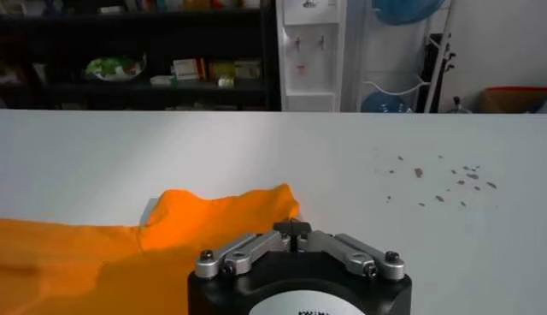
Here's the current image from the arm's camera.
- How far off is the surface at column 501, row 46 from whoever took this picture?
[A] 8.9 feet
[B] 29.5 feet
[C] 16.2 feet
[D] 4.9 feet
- D
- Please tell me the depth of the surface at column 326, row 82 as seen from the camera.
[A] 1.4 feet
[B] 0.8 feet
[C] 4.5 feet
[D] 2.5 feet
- C
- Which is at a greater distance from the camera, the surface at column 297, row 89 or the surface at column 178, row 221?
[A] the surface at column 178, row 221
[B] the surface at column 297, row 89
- B
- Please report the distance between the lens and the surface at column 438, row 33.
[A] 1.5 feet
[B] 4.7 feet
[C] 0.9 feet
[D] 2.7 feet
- B
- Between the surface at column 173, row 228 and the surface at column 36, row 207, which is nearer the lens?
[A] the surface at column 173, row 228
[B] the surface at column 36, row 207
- A
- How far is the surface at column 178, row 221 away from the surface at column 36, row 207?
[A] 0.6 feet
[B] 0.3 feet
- A
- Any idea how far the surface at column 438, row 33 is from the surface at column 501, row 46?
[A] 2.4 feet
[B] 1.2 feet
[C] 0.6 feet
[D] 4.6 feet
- B
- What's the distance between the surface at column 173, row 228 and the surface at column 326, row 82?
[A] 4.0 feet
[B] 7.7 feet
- A
